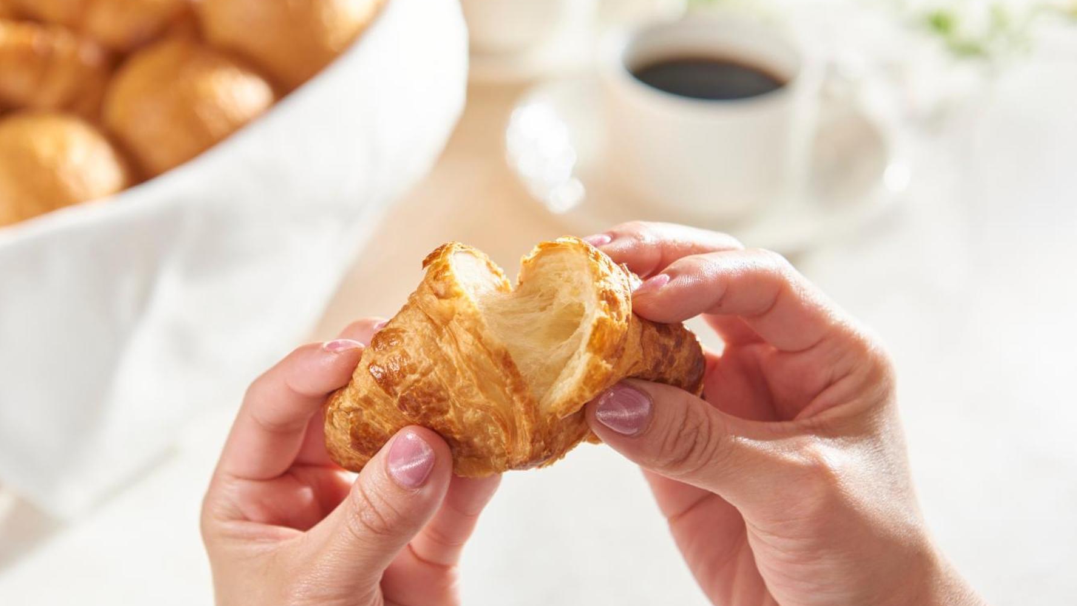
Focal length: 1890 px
Width-wise, the white coffee cup at pixel 708,131 comes in at 79mm.
A string stretched from the coffee saucer at pixel 783,226 to the white coffee cup at pixel 708,131 would measure 58mm.
Given the coffee saucer at pixel 783,226 and the croissant at pixel 504,357, the farther one from the lens is the coffee saucer.
When sizing up the coffee saucer at pixel 783,226 and the croissant at pixel 504,357, the larger one is the coffee saucer.
